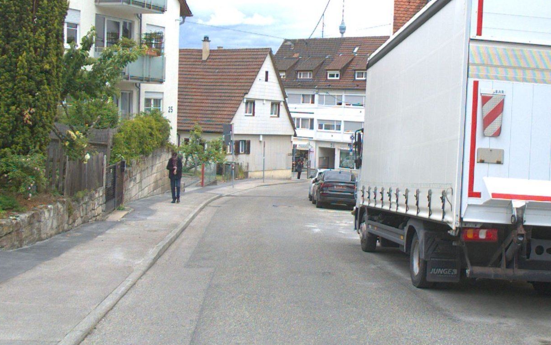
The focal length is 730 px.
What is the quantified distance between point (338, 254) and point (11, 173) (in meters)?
5.99

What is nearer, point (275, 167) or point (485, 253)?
point (485, 253)

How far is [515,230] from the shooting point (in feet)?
26.3

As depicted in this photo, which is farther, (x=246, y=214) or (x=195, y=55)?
(x=195, y=55)

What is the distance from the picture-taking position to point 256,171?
196 feet

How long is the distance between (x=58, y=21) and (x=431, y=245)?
24.8ft

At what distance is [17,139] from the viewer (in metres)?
12.6

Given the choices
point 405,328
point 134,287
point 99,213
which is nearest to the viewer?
point 405,328

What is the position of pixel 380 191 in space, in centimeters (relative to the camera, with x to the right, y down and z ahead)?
(171, 29, 1187)

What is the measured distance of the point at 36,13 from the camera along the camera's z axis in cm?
1267

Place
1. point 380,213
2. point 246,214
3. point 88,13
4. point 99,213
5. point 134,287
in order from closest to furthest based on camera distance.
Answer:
point 134,287, point 380,213, point 99,213, point 246,214, point 88,13

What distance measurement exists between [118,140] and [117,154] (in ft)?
1.36

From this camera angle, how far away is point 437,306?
8388 mm

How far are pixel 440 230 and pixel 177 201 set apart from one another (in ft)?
57.6

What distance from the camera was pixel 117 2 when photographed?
2844 centimetres

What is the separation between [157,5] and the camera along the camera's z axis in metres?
29.8

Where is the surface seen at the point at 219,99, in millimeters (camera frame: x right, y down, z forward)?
(-4418, -5519, 58529)

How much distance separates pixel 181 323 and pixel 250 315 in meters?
0.77

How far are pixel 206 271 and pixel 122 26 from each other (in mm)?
21368

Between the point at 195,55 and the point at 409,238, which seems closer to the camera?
the point at 409,238

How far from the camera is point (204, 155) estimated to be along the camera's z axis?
52.7 m

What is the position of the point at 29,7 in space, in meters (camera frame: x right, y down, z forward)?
(-4.07, -2.60, 12.37)

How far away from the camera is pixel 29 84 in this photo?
12.5 m
